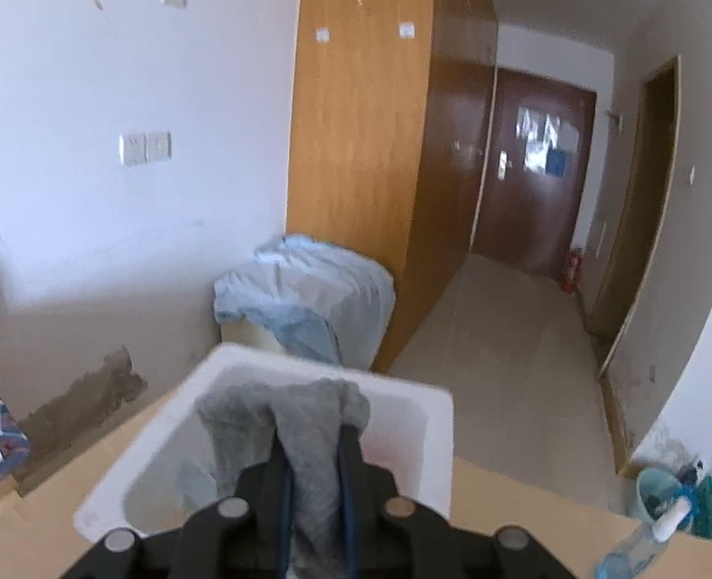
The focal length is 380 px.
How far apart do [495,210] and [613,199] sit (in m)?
1.29

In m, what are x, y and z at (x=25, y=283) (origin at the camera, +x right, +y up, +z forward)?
(-0.818, 0.049, 0.668)

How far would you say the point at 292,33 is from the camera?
1.33 meters

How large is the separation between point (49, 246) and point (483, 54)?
9.307 ft

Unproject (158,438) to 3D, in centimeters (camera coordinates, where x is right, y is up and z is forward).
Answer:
(-10.9, -8.1, 17.5)

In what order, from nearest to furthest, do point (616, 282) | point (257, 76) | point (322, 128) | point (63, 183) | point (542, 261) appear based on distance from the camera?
point (63, 183) → point (257, 76) → point (322, 128) → point (616, 282) → point (542, 261)

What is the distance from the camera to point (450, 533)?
0.07 meters

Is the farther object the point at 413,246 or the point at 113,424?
the point at 413,246

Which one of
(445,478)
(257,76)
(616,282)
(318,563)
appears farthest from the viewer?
(616,282)

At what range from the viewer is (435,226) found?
1.94 m

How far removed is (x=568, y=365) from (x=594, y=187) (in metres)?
2.05

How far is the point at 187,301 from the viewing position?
4.099ft

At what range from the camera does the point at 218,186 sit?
4.111ft

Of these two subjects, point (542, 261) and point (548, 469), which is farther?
point (542, 261)

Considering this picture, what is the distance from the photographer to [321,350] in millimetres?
1210

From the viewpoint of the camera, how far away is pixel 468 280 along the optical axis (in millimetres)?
3106

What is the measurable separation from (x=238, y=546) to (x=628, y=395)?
2.03 m

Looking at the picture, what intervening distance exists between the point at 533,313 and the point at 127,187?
273.6 centimetres

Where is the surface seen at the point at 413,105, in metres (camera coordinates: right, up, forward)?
(0.232, 0.704, 1.299)

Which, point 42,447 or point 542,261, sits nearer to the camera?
point 42,447

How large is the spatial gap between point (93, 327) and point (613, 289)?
3037mm

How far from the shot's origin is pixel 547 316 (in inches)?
106.33

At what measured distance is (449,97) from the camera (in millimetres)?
1583
